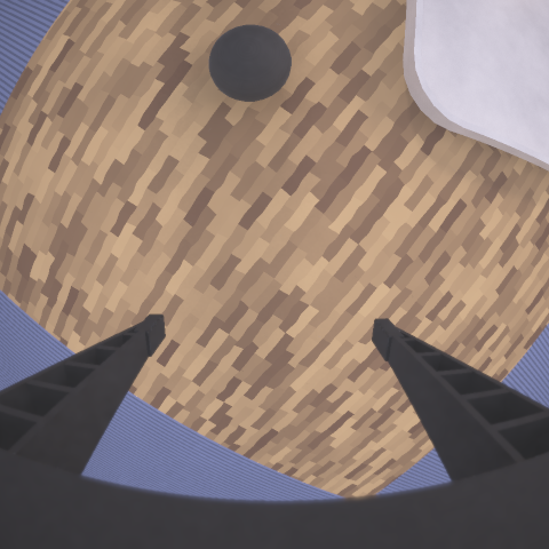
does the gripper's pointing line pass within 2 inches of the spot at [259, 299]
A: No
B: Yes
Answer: B
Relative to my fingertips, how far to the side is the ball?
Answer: 0.5 inches left
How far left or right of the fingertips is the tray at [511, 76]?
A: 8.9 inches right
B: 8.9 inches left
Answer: A
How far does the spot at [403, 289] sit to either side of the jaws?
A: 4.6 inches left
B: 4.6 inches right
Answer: B
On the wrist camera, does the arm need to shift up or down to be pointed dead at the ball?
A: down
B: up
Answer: B
